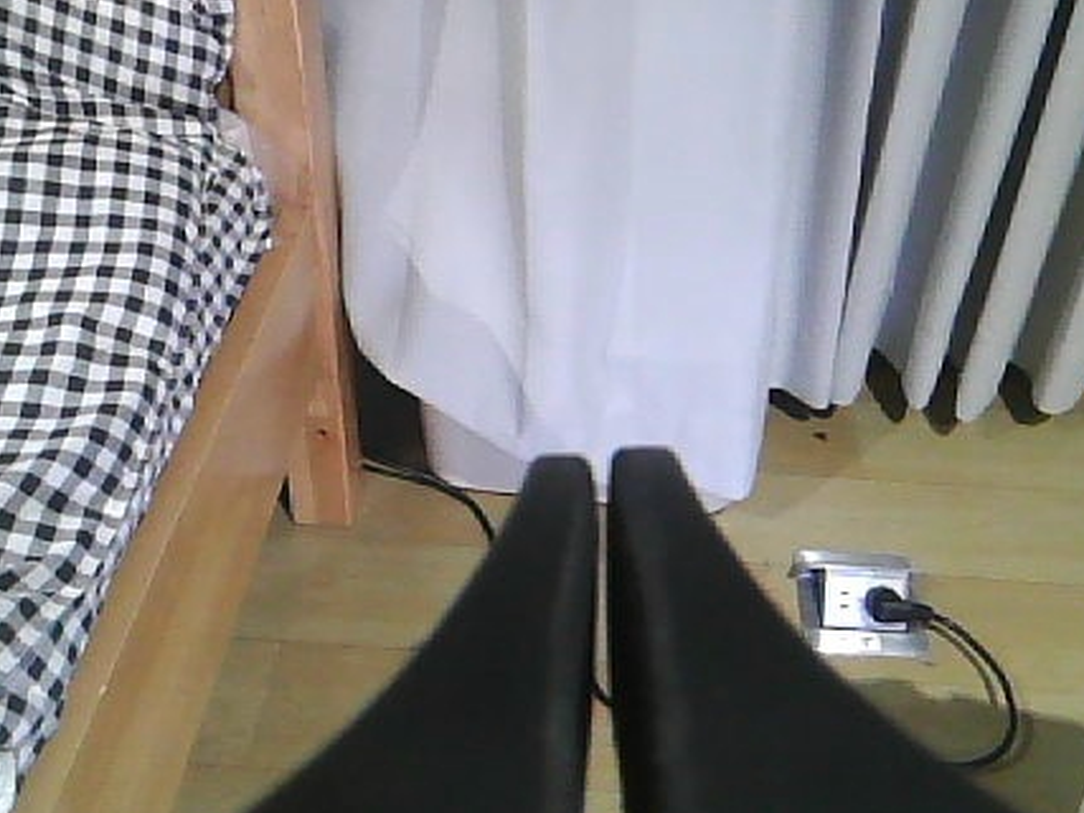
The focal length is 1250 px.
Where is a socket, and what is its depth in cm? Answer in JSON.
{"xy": [833, 580], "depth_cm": 126.2}
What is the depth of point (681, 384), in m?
1.238
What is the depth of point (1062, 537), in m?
1.365
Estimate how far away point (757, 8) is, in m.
1.060
